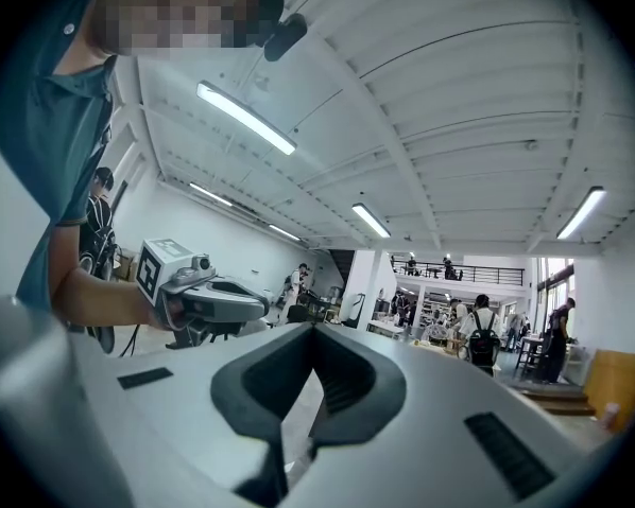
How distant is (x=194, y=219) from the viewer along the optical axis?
13.088 ft

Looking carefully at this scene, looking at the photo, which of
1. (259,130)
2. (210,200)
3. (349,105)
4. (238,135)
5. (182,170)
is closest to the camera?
(349,105)

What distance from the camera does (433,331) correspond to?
2.860 m

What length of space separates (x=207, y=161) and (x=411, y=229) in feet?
14.593

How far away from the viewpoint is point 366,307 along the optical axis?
3875mm

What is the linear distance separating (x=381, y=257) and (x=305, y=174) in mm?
2886

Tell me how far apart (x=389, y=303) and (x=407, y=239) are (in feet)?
9.960

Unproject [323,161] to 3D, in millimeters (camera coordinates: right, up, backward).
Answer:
(80, 1253, -1984)

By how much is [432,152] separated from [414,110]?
518 mm

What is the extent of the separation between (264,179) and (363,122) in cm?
214.7

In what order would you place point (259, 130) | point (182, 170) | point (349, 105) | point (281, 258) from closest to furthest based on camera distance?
point (349, 105)
point (259, 130)
point (182, 170)
point (281, 258)

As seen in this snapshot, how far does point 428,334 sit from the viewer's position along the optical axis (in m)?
2.983

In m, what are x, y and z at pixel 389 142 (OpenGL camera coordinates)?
(0.678, 1.045, -1.246)

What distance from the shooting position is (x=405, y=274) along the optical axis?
6.410 meters

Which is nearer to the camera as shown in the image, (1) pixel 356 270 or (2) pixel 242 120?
(2) pixel 242 120

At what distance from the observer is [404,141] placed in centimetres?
130.8

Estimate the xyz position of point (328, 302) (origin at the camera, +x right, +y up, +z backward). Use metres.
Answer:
(0.335, -1.471, -4.715)

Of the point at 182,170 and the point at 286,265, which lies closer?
the point at 182,170

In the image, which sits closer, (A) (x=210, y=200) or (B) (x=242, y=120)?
(B) (x=242, y=120)

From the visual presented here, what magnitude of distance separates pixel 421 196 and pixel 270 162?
2.283 meters

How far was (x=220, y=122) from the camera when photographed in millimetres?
1565

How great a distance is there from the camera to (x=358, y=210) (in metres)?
2.373

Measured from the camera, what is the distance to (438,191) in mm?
1786
